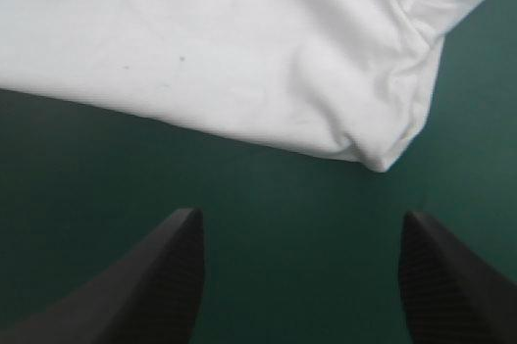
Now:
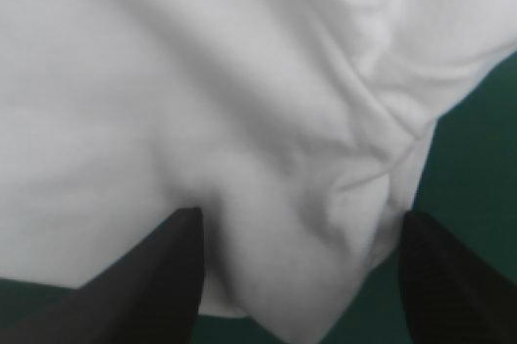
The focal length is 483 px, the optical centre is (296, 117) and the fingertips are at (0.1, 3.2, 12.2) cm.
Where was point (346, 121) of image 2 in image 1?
[397, 36]
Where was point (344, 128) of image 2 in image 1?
[396, 40]
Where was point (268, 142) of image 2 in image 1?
[356, 54]
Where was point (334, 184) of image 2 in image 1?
[391, 71]
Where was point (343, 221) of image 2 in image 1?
[395, 91]
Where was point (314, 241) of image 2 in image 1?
[382, 104]
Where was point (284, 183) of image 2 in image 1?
[363, 76]
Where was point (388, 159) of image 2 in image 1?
[418, 57]
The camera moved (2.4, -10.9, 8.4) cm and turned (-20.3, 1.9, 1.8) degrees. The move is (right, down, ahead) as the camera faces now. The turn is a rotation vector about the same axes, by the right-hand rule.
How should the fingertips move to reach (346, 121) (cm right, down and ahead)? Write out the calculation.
In image 1: (397, 36)
Lens distortion: small
With the camera's turn undone = (397, 36) rotated by (20.3, -1.9, -1.8) degrees = (387, -162)
Parallax in y = -162 - 121 = -283 px
Pixels from centre = -162 - 117 = -279 px
Depth = (focal length × move down - pixels from centre × move ahead) / parallax = (483 × (-10.9) - (-279) × 8.4) / (-283) = (-5264.7 - (-2343.6)) / (-283) = -2921.1 / (-283) = 10.3 cm
Right of the camera = (x - centre x) × depth / focal length = (346 - 296) × 10.3 / 483 = 1.1 cm
Down from the camera = (y - centre y) × depth / focal length = (121 - 117) × 10.3 / 483 = 0.1 cm
From the fingertips = (right, down, depth) - fingertips = (1.1, 0.1, 10.3) - (0.1, 3.2, 12.2) = (1.0, -3.1, -1.9) cm
Is that point where the fingertips would close? no
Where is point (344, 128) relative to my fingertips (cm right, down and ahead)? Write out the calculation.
In image 1: (396, 40)
Lens distortion: small
With the camera's turn undone = (396, 40) rotated by (20.3, -1.9, -1.8) degrees = (386, -157)
Parallax in y = -157 - 128 = -285 px
Pixels from centre = -157 - 117 = -274 px
Depth = (focal length × move down - pixels from centre × move ahead) / parallax = (483 × (-10.9) - (-274) × 8.4) / (-285) = (-5264.7 - (-2301.6)) / (-285) = -2963.1 / (-285) = 10.4 cm
Right of the camera = (x - centre x) × depth / focal length = (344 - 296) × 10.4 / 483 = 1.0 cm
Down from the camera = (y - centre y) × depth / focal length = (128 - 117) × 10.4 / 483 = 0.2 cm
From the fingertips = (right, down, depth) - fingertips = (1.0, 0.2, 10.4) - (0.1, 3.2, 12.2) = (0.9, -3.0, -1.8) cm
Is that point where the fingertips would close? no
